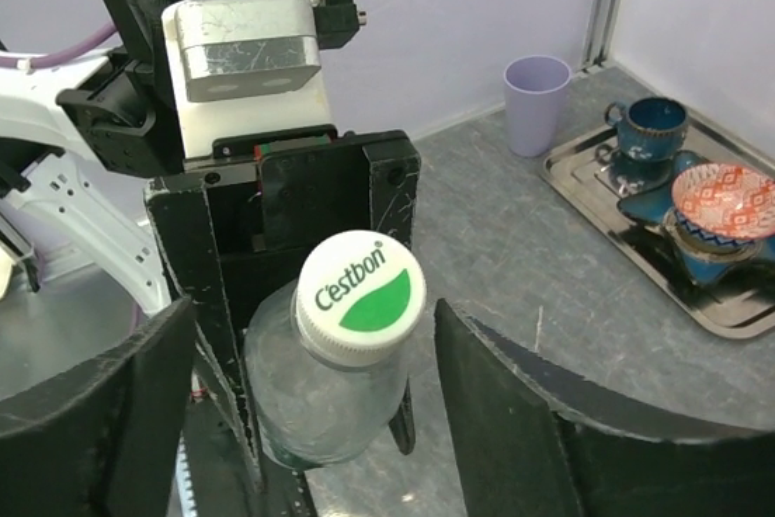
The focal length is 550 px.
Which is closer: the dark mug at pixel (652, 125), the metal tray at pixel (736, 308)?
the metal tray
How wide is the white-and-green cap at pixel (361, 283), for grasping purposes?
about 31 mm
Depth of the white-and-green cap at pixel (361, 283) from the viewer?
about 135 mm
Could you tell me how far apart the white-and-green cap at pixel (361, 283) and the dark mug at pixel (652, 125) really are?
about 795 mm
